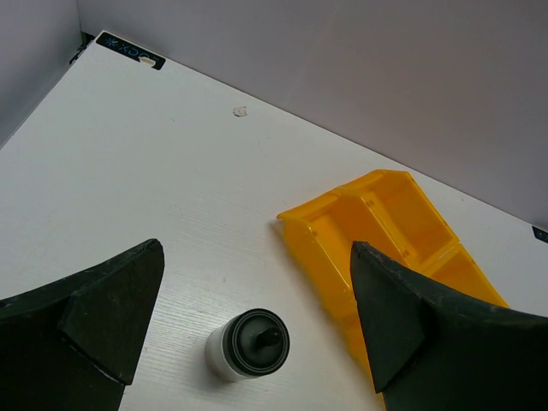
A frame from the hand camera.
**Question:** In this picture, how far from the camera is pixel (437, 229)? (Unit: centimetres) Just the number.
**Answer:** 54.9

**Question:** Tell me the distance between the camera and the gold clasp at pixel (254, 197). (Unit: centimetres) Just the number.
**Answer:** Not visible.

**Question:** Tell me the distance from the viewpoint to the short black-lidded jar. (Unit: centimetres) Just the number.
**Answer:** 31.3

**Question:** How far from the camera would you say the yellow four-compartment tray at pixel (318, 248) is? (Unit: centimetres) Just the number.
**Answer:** 44.1

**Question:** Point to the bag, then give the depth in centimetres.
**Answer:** Not visible.

